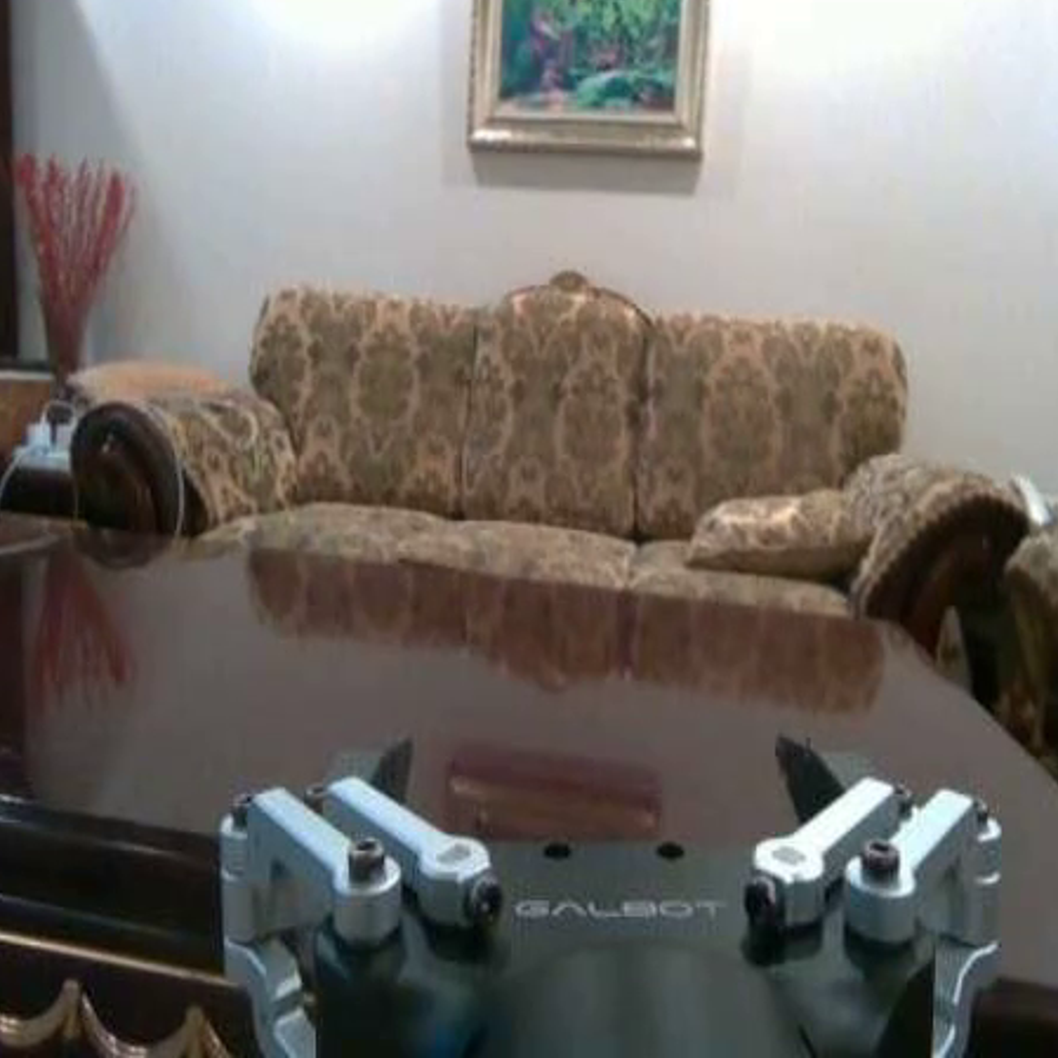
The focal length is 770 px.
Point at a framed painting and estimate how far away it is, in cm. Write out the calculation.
Pixel: (587, 62)
Opposite edges: (475, 34), (706, 42)
Apparent span = √((706 − 475)² + (42 − 34)²) = 231 px
Physical span ≈ 76.0 cm
Distance from the camera = focal length × physical span / apparent span = 770 × 76.0 / 231 = 253.3 cm
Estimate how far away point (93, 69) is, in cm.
280.3
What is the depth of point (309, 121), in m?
2.695
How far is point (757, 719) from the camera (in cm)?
86.0
